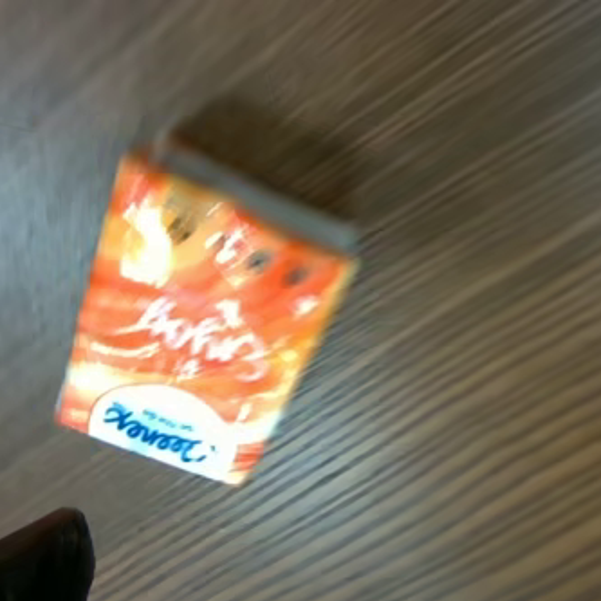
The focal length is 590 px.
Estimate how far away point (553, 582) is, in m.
0.220
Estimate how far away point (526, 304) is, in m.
0.162
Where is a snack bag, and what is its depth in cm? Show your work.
Pixel: (224, 268)
Opposite edges: (90, 273), (306, 360)
Apparent span = √((306 − 90)² + (360 − 273)²) = 233 px
Real span ≈ 5.1 cm
Depth = focal length × real span ÷ apparent span = 590 × 5.1 ÷ 233 = 12.9 cm
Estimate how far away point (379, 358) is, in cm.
17.0
